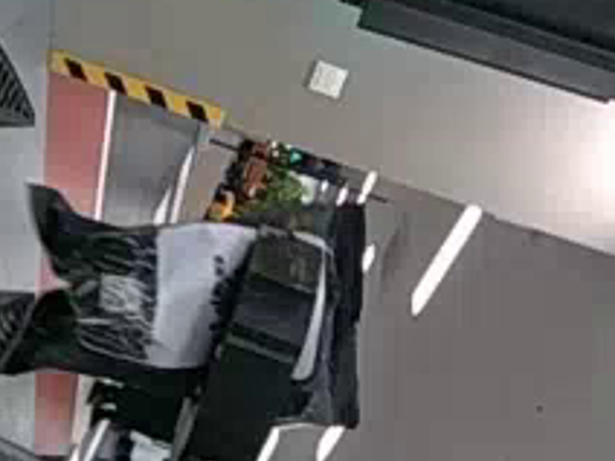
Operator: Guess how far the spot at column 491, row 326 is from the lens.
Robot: 3.88 m
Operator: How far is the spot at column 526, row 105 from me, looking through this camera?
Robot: 2.43 m
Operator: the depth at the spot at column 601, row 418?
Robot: 2.68 m
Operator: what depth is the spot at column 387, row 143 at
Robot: 2.60 m
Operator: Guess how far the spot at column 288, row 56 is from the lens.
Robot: 2.43 m
